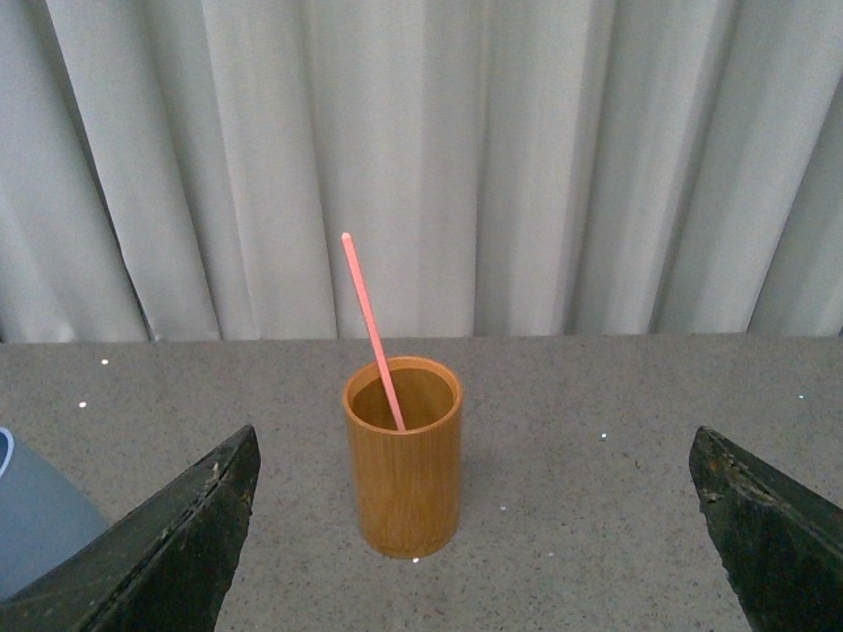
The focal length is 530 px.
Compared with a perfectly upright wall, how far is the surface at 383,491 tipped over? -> 1°
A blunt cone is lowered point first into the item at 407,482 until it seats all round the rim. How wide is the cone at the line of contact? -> 0.075m
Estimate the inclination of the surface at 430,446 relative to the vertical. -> 0°
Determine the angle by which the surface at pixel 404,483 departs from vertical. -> 1°
